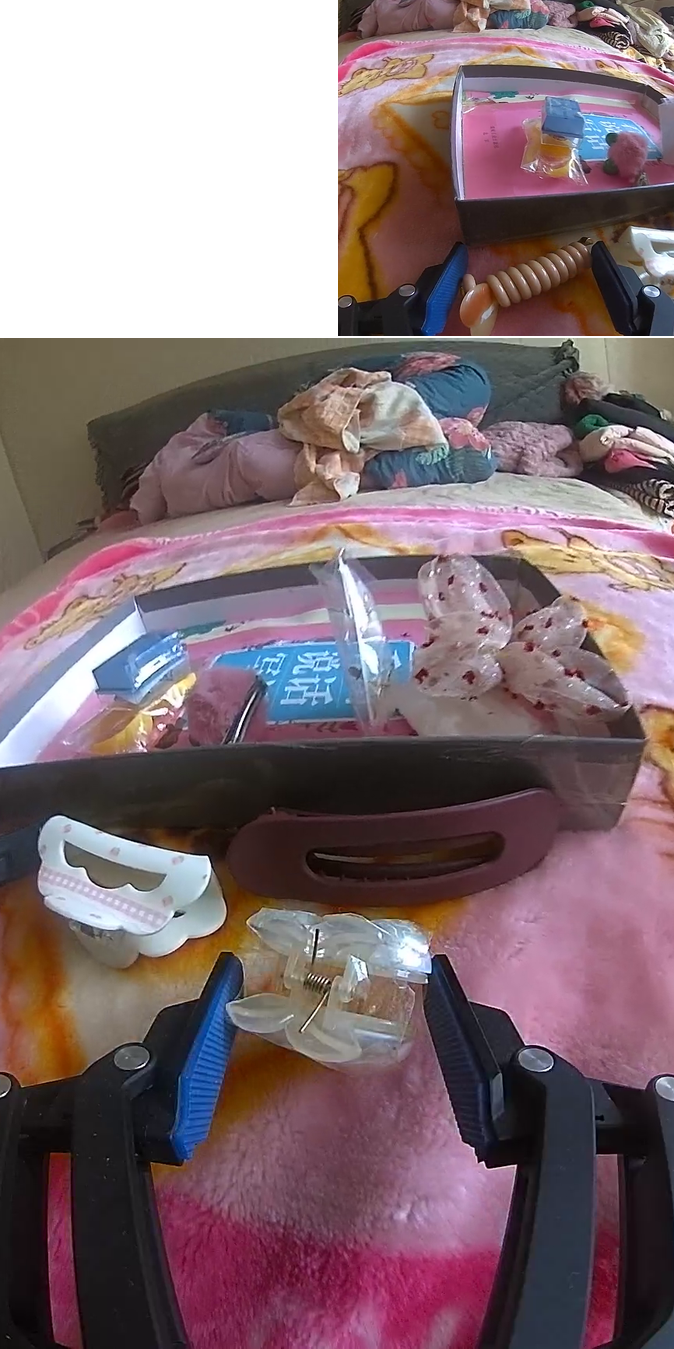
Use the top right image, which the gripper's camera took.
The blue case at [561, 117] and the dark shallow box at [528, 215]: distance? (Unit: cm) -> 8.2 cm
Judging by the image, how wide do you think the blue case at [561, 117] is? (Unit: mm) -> 31 mm
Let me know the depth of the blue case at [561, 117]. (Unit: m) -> 0.157 m
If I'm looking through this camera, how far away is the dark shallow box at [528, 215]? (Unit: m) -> 0.112 m
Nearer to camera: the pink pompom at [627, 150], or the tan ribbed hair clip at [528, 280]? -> the tan ribbed hair clip
